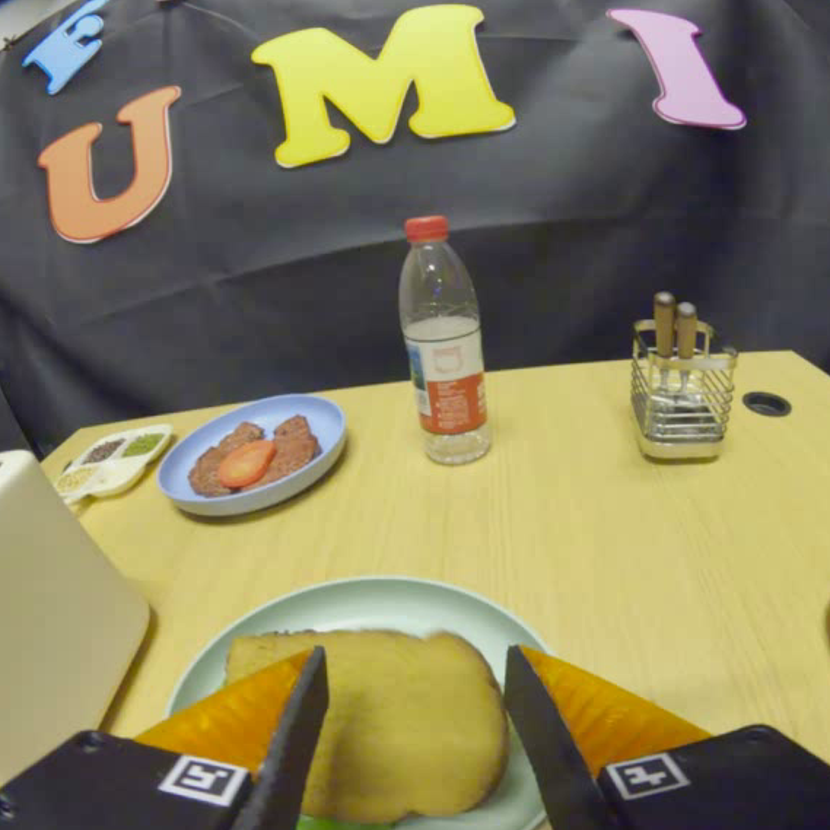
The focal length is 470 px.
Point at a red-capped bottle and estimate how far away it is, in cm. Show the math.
Pixel: (442, 333)
Edge pixels: (408, 345), (480, 333)
Size in pixels = √((480 - 408)² + (345 - 333)²) = 73 px
Real size ≈ 5.9 cm
Depth = focal length · real size / size in pixels = 470 · 5.9 / 73 = 38.0 cm
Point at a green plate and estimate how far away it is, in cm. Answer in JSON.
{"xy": [416, 613], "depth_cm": 26.9}
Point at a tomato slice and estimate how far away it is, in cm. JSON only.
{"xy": [241, 467], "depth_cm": 43.3}
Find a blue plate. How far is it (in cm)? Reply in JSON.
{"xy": [273, 409], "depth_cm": 55.4}
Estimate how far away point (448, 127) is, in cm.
52.6
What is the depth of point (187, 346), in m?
0.712
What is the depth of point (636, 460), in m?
0.379
